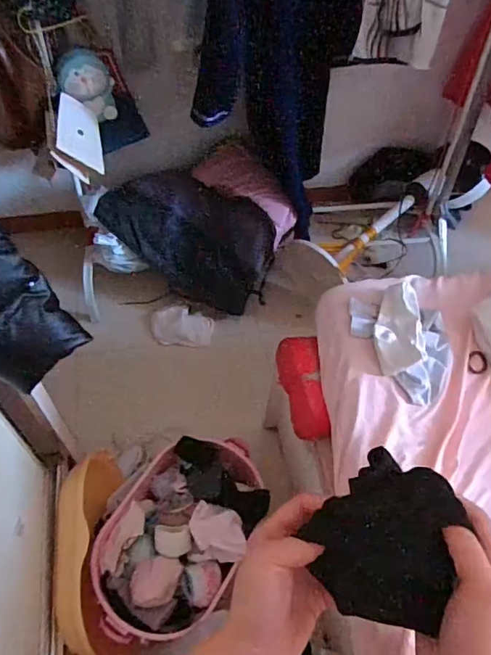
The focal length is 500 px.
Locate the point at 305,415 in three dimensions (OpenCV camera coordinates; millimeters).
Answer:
(120, 175, 998)

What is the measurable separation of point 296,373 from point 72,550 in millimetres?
592

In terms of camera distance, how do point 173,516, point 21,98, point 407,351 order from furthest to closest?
point 21,98 > point 173,516 > point 407,351

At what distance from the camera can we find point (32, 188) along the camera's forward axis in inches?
58.60

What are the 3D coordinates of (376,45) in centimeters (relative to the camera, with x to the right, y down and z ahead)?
(36.4, -78.1, 136.9)

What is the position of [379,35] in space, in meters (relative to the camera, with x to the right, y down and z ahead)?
(0.367, -0.799, 1.351)

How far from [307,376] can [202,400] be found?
72.3 centimetres

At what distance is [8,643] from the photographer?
0.849 meters

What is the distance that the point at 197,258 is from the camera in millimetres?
1680

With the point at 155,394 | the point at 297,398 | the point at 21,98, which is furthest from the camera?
the point at 155,394

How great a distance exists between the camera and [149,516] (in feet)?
3.929

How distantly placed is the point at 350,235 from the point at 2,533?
159.6cm

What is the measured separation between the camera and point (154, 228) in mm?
1652

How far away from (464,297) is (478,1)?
90.3 cm

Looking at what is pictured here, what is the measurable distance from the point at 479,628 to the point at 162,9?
5.244ft

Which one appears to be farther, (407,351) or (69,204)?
(69,204)

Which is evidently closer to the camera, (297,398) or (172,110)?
(297,398)

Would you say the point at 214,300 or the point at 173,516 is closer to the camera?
the point at 173,516

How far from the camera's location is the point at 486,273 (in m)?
1.040

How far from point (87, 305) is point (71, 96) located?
643 millimetres

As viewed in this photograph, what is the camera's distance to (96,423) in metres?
1.583

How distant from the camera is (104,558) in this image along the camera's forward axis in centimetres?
112.4

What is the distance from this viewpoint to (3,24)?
1193 millimetres
